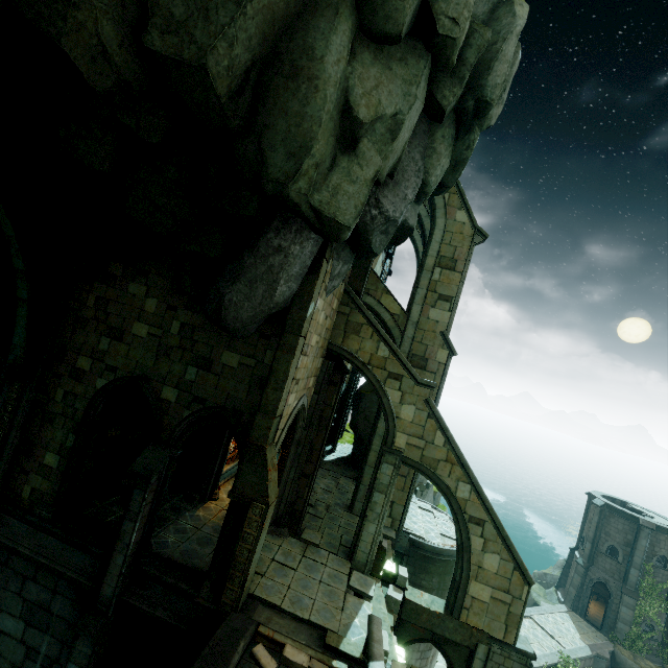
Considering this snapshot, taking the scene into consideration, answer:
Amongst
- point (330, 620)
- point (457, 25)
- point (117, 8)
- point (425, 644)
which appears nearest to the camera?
point (117, 8)

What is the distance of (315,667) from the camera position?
8336 mm

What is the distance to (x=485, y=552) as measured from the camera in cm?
1205

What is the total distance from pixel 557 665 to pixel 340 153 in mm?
33165

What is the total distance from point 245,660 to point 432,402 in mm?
9175

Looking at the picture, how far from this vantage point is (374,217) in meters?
10.1

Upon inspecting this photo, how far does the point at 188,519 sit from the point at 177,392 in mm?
5598

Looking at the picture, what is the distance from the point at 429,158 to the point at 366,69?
11.9ft

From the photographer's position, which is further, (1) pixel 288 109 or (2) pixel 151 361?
(2) pixel 151 361

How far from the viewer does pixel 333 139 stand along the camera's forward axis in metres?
8.23

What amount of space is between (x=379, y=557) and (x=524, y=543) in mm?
84184

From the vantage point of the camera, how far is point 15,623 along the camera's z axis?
10.3m

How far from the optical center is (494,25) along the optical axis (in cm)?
1059

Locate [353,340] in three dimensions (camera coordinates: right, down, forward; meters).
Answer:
(0.78, 0.27, 13.52)

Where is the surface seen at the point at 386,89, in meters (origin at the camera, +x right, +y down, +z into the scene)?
(1.35, -6.27, 8.55)

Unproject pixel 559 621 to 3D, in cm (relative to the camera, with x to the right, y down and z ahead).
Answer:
(1827, 2325, 2700)

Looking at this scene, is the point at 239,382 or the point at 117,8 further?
the point at 239,382

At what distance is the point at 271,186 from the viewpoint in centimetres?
825

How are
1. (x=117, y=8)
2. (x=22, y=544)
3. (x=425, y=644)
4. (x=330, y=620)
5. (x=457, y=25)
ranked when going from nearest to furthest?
(x=117, y=8) < (x=457, y=25) < (x=330, y=620) < (x=22, y=544) < (x=425, y=644)

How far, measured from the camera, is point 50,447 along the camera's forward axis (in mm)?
10773

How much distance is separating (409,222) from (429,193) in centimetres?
141

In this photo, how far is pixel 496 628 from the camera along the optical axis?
11781 mm

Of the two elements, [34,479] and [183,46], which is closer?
[183,46]
